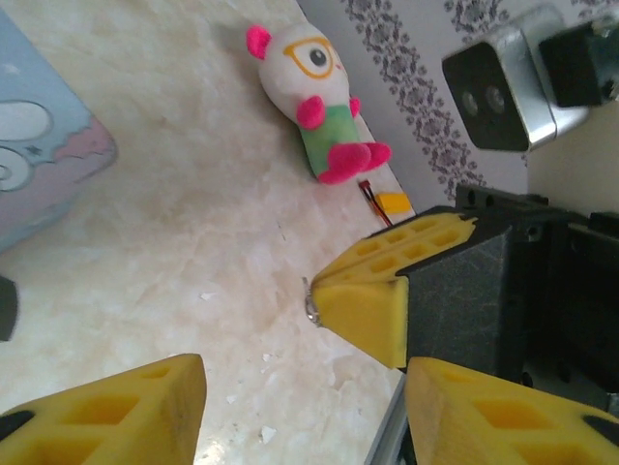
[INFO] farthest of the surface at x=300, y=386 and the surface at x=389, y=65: surface at x=389, y=65
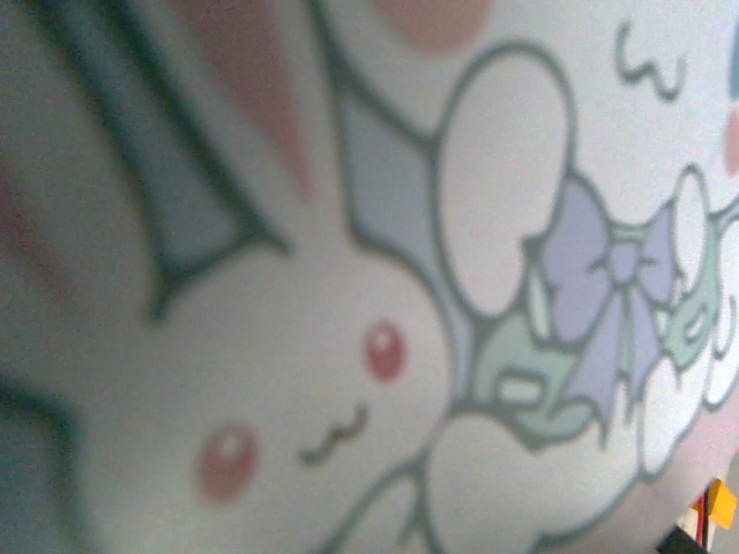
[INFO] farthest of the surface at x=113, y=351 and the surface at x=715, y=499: surface at x=715, y=499
